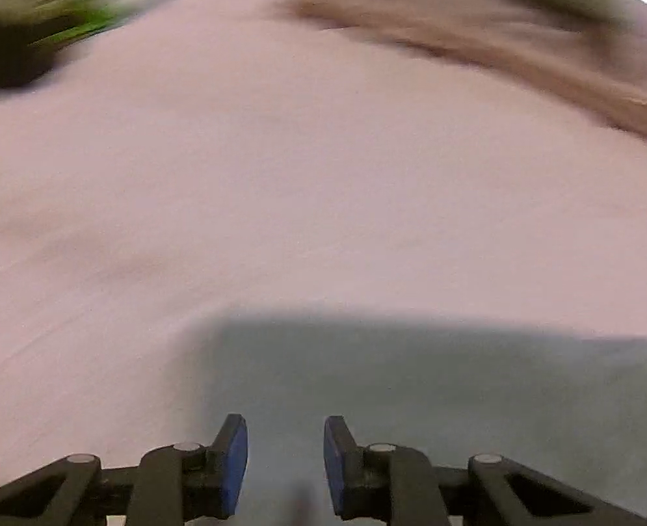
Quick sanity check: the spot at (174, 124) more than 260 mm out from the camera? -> yep
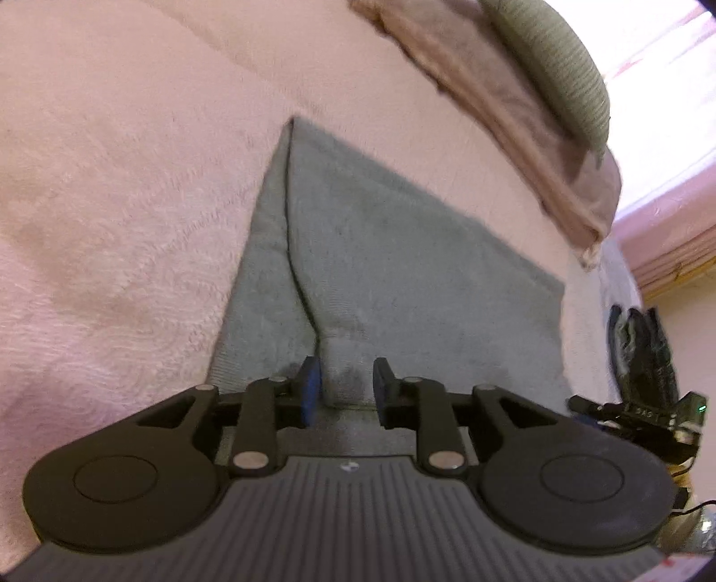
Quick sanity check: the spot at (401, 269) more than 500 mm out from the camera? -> nope
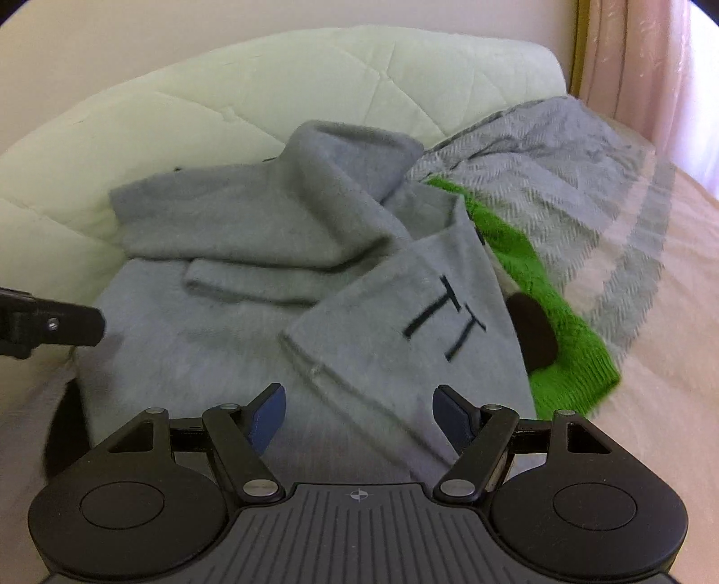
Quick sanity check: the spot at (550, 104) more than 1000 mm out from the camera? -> nope
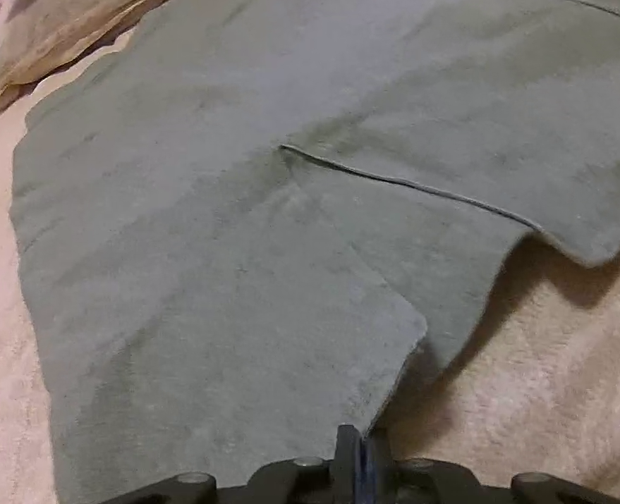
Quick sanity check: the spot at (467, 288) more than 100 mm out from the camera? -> yep
